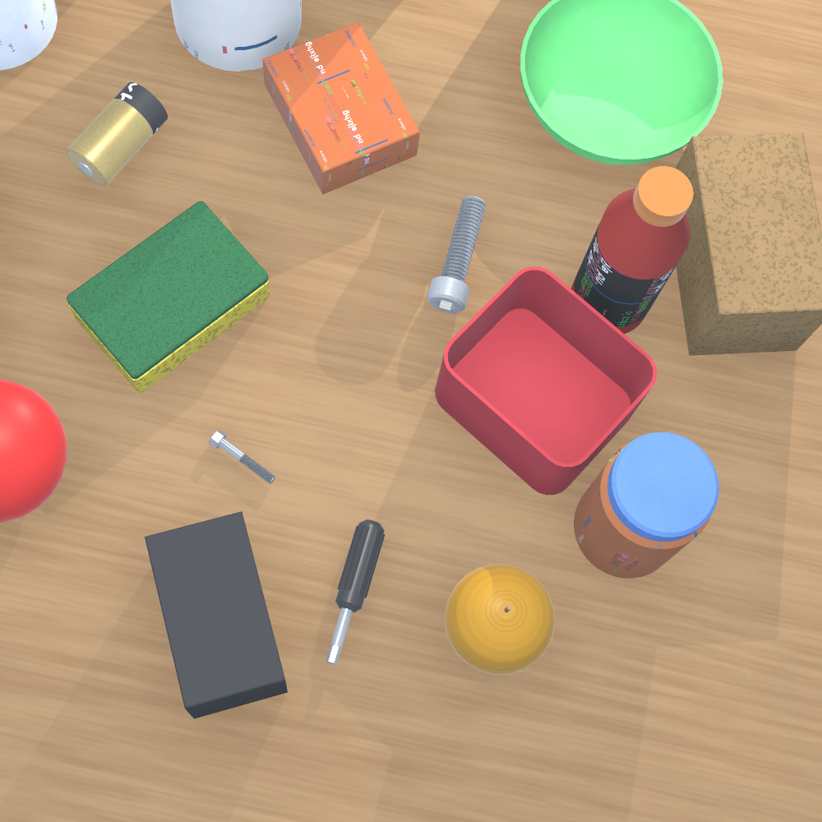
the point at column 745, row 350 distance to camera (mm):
859
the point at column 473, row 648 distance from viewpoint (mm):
748
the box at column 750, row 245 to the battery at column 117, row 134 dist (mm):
396
